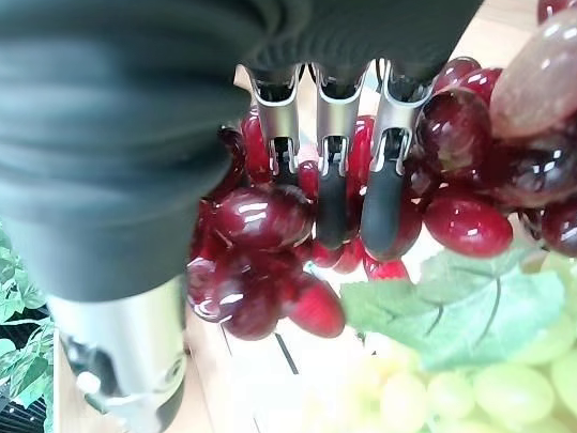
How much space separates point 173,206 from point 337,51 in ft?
0.151

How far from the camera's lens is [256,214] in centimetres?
11.0

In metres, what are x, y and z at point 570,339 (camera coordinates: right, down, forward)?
(0.111, 0.049, 0.130)

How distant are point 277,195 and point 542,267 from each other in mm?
106

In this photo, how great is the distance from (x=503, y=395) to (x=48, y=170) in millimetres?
165

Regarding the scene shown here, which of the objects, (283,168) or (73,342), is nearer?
(73,342)

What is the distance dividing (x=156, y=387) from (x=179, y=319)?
0.019 metres

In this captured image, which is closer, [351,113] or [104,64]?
[104,64]

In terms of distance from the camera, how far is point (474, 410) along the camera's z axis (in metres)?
0.137

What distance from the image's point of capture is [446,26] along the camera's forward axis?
0.072 metres

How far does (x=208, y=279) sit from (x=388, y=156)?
0.072 meters

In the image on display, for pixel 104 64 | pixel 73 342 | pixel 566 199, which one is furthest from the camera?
pixel 566 199

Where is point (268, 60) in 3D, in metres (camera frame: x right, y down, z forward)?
(-0.004, -0.031, 0.072)

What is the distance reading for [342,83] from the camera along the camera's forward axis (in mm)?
99

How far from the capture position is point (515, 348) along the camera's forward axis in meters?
0.131

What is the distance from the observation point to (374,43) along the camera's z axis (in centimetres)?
7.2

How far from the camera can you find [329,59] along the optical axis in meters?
0.075

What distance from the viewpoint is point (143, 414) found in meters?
0.081

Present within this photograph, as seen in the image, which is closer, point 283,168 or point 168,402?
point 168,402

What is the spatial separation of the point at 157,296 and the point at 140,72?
42 mm

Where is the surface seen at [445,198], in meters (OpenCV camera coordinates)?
(0.053, -0.006, 0.116)

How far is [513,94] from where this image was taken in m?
0.103

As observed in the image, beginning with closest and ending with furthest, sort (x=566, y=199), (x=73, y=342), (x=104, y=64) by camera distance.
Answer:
(x=104, y=64)
(x=73, y=342)
(x=566, y=199)
